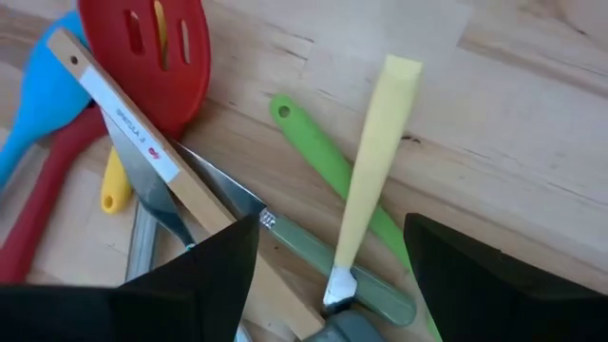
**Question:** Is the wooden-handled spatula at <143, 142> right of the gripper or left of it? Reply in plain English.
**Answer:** Going by the photo, left.

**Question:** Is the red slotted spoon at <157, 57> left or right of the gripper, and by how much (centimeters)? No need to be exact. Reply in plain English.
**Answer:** My estimate is 9 centimeters left.

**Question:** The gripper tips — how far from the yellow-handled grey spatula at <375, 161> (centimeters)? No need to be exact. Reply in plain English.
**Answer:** About 5 centimeters.

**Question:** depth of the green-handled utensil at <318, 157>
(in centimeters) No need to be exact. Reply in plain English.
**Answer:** The depth is 17 centimeters.

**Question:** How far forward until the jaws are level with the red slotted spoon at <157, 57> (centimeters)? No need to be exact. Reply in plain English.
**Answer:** Approximately 9 centimeters.

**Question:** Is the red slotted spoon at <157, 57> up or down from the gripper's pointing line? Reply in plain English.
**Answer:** Go up.

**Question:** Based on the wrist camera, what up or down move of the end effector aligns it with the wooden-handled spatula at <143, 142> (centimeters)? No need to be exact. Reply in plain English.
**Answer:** The wooden-handled spatula at <143, 142> is 1 centimeter up.

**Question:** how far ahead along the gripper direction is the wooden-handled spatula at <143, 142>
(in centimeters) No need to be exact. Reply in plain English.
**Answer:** Looks like 7 centimeters.

